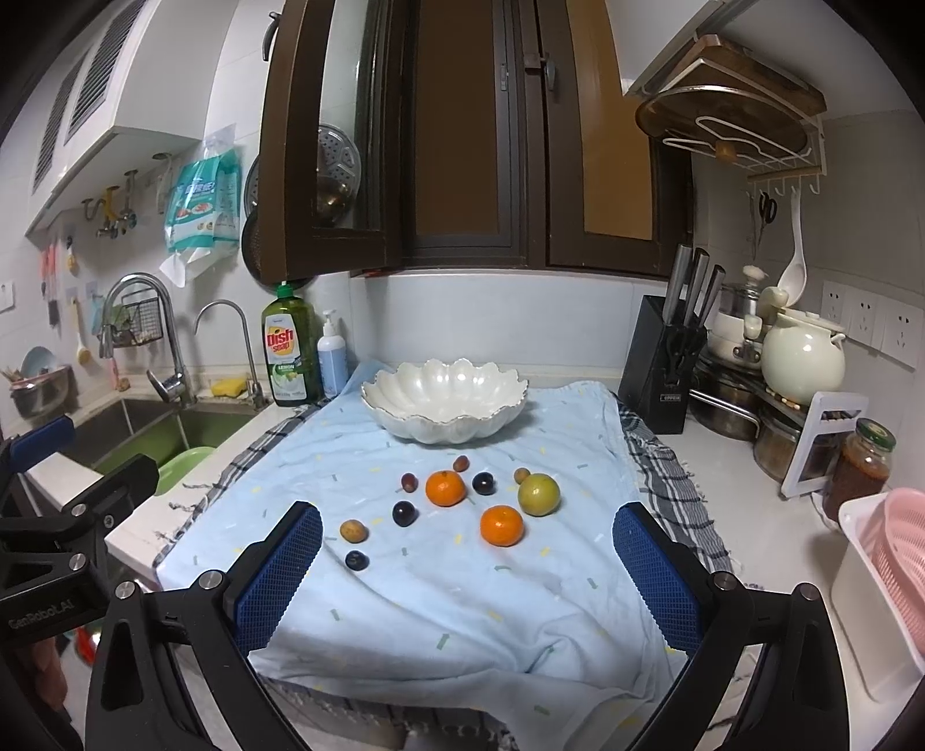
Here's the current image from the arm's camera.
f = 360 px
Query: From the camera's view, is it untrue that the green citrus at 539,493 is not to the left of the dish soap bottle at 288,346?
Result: No.
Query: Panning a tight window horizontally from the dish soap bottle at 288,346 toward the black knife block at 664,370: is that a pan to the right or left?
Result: Right.
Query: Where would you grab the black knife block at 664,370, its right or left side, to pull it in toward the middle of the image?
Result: Left.
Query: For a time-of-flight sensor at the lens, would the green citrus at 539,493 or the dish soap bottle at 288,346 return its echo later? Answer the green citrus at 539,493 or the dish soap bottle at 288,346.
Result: The dish soap bottle.
